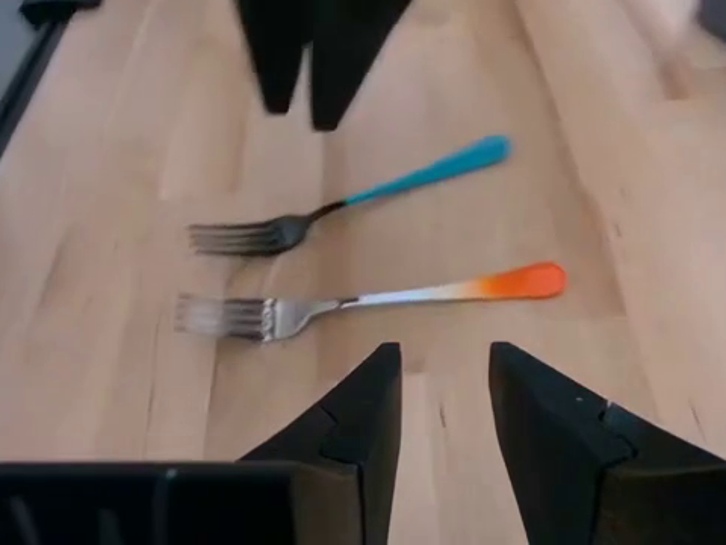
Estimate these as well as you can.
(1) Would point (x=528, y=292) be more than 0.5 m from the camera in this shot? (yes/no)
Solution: No.
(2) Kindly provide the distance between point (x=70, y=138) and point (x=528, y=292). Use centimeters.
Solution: 28.5 cm.
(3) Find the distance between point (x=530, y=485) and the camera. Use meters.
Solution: 0.080 m.
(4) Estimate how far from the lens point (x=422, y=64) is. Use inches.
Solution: 12.4 in.
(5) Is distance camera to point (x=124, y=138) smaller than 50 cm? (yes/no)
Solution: Yes.
